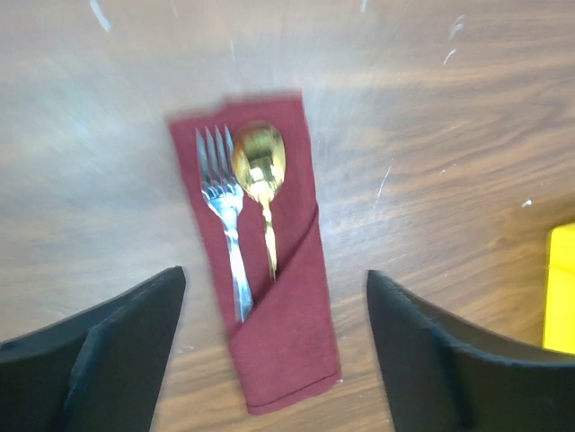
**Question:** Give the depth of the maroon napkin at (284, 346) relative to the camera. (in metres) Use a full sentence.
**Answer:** From the lens, the maroon napkin at (284, 346) is about 0.292 m away.

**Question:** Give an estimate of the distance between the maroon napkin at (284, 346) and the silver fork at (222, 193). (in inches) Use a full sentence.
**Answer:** Taking depth into account, the maroon napkin at (284, 346) and the silver fork at (222, 193) are 5.4 in apart.

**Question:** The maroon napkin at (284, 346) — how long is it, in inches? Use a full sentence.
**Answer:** The longest side of the maroon napkin at (284, 346) is approximately 9.9 in.

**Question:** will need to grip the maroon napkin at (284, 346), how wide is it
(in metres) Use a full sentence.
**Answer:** From the image, the width of the maroon napkin at (284, 346) is estimated at 0.090 m.

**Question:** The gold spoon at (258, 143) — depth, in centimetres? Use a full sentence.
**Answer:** The gold spoon at (258, 143) lies at roughly 27.0 cm from the camera.

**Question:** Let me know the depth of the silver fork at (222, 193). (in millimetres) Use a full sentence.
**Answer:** The estimated depth of the silver fork at (222, 193) from the camera is 270 mm.

